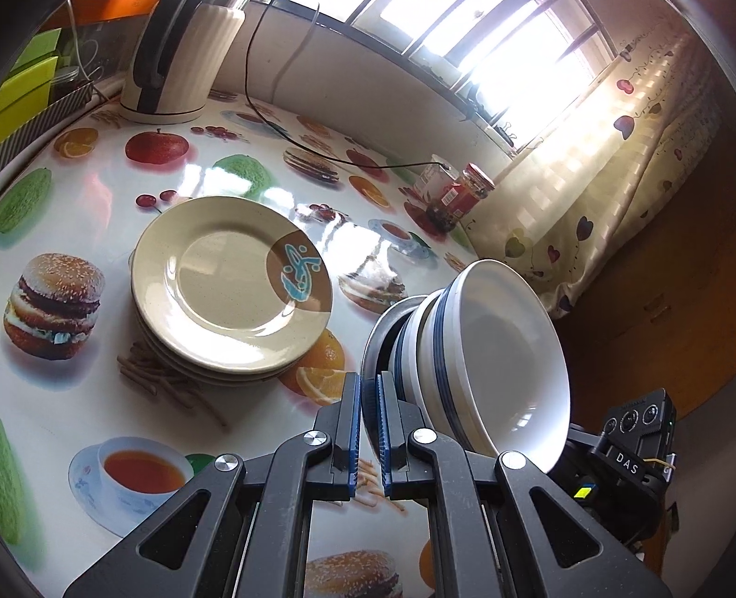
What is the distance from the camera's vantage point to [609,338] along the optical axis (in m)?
0.757

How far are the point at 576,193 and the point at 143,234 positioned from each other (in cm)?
75.4

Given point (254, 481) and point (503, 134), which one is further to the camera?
point (503, 134)

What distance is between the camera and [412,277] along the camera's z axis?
365 millimetres

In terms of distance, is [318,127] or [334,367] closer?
[334,367]

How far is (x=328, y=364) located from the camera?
0.221 m

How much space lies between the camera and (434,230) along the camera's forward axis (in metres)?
0.507

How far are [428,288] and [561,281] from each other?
530 millimetres

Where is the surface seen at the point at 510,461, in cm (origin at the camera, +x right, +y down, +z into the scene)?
(3.9, 4.4, 6.1)

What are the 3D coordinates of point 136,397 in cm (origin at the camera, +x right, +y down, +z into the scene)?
(-13.9, 5.8, 12.3)

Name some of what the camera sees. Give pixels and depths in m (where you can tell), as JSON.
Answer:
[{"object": "cream electric kettle", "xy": [181, 59]}, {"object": "fruit-printed tablecloth", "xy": [79, 377]}, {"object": "red-lidded jar", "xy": [463, 193], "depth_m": 0.464}]

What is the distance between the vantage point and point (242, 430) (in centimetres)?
15.4

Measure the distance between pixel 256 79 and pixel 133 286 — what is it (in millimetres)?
523

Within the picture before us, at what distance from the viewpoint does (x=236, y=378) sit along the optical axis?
0.497 ft

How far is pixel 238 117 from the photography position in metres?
0.364

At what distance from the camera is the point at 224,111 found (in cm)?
35.2

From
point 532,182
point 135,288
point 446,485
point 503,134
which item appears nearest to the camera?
point 446,485

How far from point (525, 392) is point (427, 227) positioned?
15.48 inches
